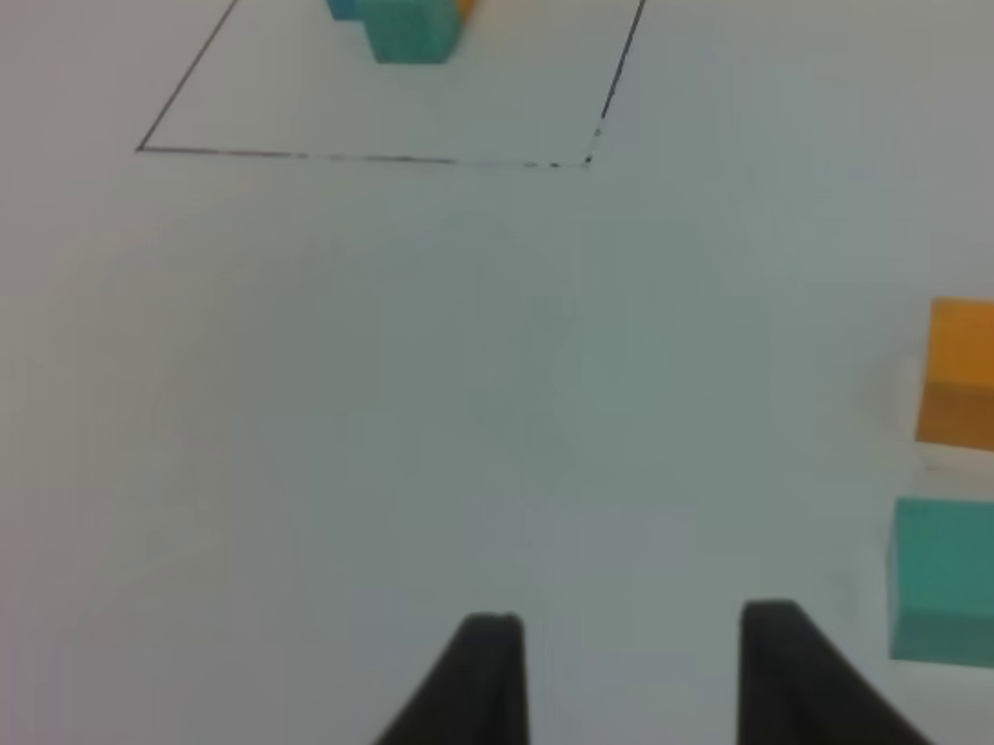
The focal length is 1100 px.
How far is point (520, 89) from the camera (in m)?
0.58
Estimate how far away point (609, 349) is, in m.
0.46
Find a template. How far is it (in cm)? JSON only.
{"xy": [595, 117], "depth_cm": 55.9}
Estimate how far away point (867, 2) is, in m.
0.59
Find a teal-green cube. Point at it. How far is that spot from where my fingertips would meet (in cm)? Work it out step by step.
Where the fingertips would meet: at (608, 660), depth ≈ 12.0 cm
Teal-green cube: at (962, 580), depth ≈ 34.5 cm
Forward = object depth − fingertip depth = 34.5 − 12.0 = 22.5 cm
Right of the fingertips ≈ 11.4 cm
Down from the fingertips ≈ 3.1 cm
Total distance = √(forward² + right² + down²) = √(22.5² + 11.4² + 3.1²) = 25.4 cm
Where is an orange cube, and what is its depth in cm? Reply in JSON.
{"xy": [985, 371], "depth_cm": 38.9}
